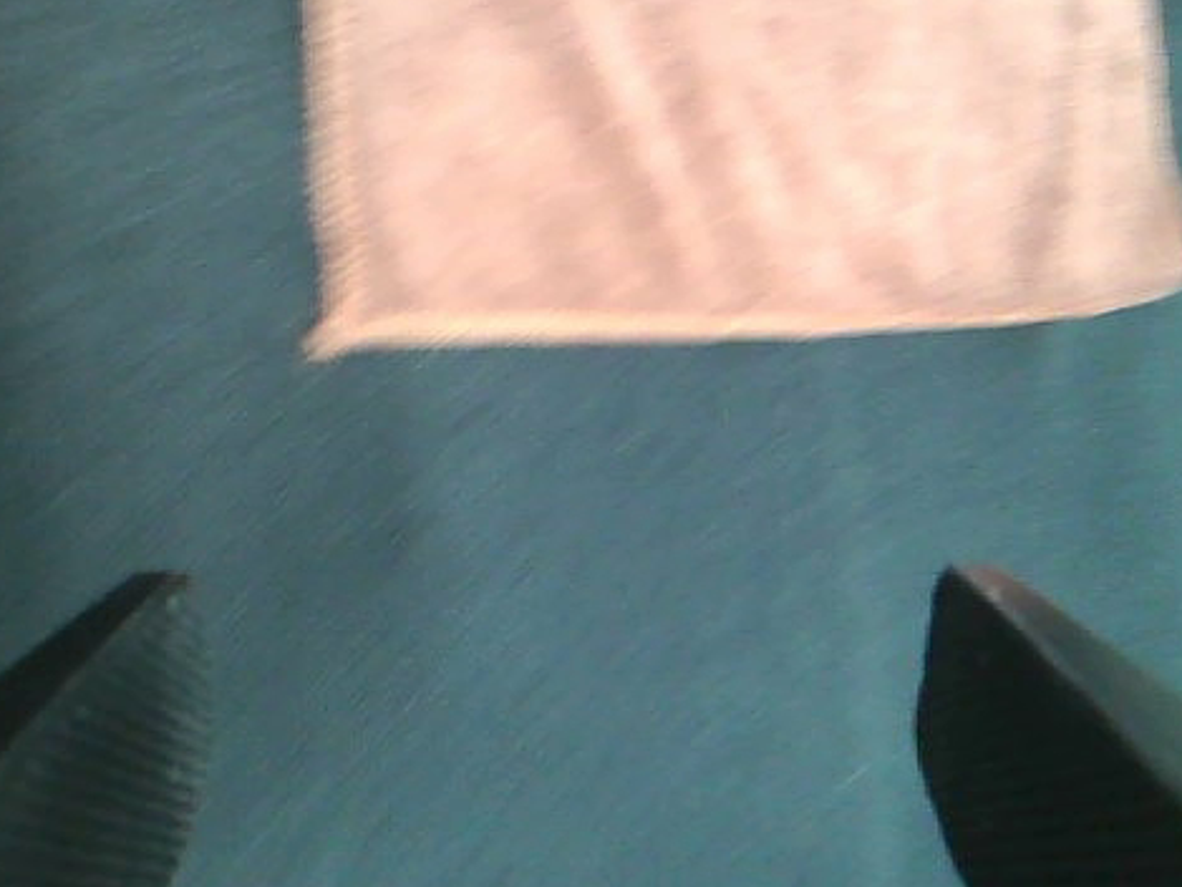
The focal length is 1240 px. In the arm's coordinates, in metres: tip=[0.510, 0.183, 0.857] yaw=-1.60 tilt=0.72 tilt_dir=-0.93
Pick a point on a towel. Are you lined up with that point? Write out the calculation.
Towel: at (734, 49)
Spot straight below the gripper: (147, 535)
Gap right in the image ≈ 0.152 m
Gap up in the image ≈ 0.119 m
Image right, in the arm's axes = (cos(yaw), sin(yaw)) = (cos(-1.60), sin(-1.60)) = (-0.029, -1.000)
Image up, in the arm's axes = (-sin(yaw), cos(yaw)) = (1.000, -0.029)
Move = gap right × image right + gap up × image up = 0.152 × (-0.029, -1.000) + 0.119 × (1.000, -0.029) = (0.115, -0.155) m
New position = tip + move = (0.510, 0.183) + (0.115, -0.155) = (0.625, 0.028) m
Distance to move = √(0.115² + (-0.155)²) = 0.193 m
Lined up (within 0.02 m)? 0.193 ≥ 0.02, so no
